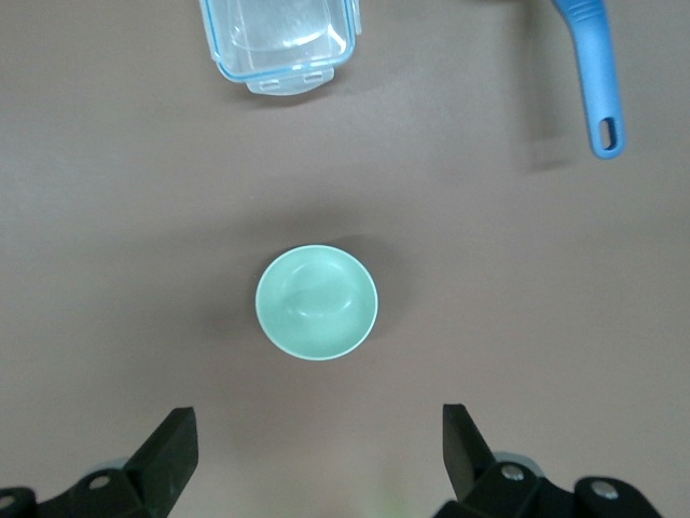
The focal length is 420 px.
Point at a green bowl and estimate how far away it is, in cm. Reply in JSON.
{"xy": [316, 302], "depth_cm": 49.9}
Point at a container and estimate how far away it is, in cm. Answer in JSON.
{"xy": [280, 43], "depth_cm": 39.3}
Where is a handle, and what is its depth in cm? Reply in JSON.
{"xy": [593, 76], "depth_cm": 35.6}
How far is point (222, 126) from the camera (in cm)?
46.2
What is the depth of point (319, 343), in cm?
48.9
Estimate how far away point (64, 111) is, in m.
0.457
